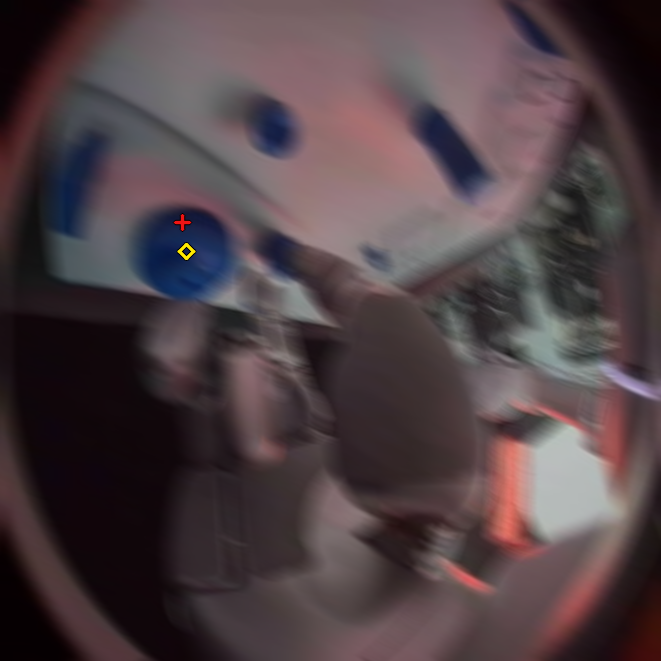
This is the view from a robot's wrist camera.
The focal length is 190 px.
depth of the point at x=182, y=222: 0.07 m.
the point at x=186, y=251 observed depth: 0.08 m.
